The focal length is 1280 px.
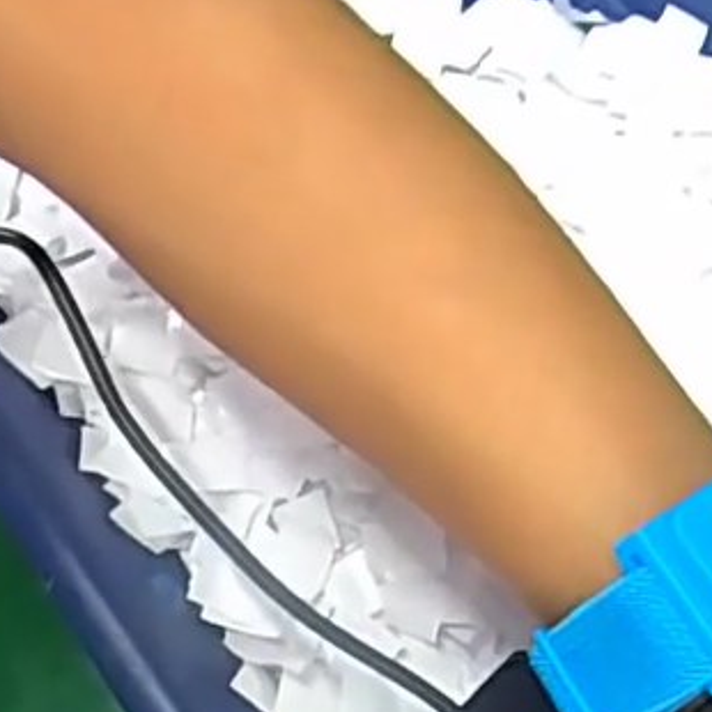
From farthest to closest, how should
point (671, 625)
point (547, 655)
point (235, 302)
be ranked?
point (235, 302)
point (547, 655)
point (671, 625)

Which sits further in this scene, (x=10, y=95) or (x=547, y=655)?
(x=10, y=95)

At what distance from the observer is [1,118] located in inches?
9.36

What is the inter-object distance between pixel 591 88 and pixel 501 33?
3.3cm

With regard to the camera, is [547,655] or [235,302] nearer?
[547,655]

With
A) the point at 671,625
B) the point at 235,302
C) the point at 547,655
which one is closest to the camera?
the point at 671,625

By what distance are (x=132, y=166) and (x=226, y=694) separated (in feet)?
0.405

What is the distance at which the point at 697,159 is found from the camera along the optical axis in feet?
1.161

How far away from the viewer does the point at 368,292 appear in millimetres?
208

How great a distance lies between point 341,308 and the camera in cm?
20.8

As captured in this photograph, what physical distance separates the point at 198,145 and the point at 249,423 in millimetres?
123

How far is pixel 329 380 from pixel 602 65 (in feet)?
0.651

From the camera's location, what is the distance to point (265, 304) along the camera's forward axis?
217 millimetres

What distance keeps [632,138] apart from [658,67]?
2.7cm

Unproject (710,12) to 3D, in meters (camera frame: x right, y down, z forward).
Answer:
(0.102, -0.098, 0.370)

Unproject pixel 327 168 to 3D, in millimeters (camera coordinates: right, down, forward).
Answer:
(-4, -30, 215)

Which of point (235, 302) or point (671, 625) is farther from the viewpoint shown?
point (235, 302)

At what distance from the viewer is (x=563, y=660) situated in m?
0.196

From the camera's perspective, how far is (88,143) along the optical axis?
226mm

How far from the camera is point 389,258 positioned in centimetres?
21.0

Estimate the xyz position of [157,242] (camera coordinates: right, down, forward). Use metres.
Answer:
(-0.033, -0.019, 0.229)

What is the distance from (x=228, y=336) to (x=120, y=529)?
3.81 inches

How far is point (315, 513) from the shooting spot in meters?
0.310
